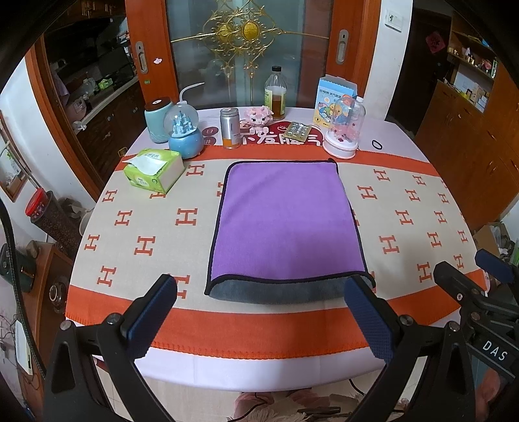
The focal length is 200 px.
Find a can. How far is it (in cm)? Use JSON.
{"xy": [229, 128], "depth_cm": 48.9}
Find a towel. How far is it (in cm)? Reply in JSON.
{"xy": [285, 220], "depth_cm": 39.6}
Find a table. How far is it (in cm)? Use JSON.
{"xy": [422, 162], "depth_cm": 55.7}
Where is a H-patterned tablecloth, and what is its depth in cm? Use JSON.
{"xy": [145, 227], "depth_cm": 39.0}
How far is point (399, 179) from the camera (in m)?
0.490
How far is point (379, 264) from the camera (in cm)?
34.3
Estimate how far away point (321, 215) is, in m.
0.404
